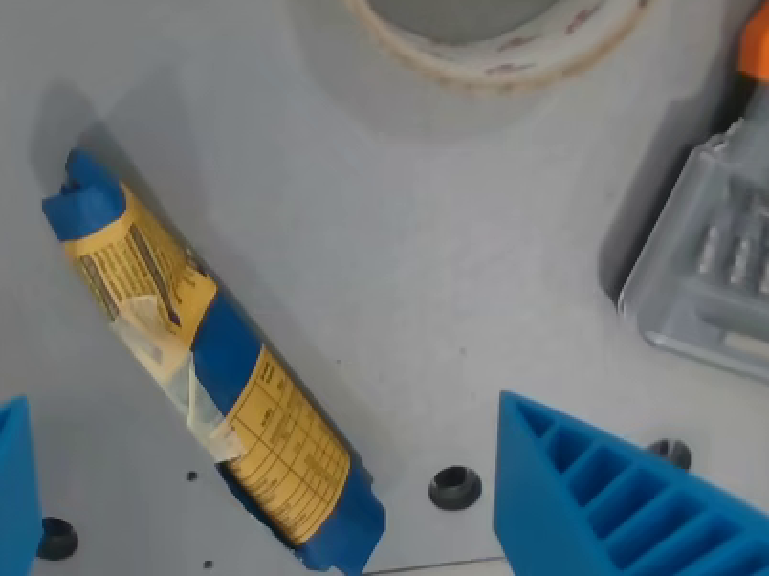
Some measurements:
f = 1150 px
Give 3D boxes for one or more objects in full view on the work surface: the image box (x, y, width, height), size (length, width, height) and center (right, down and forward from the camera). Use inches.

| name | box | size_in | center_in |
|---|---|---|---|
| blue and yellow package | [44, 149, 340, 427] | [5.9, 1.2, 1.5] | [-2.0, 1.0, 13.7] |

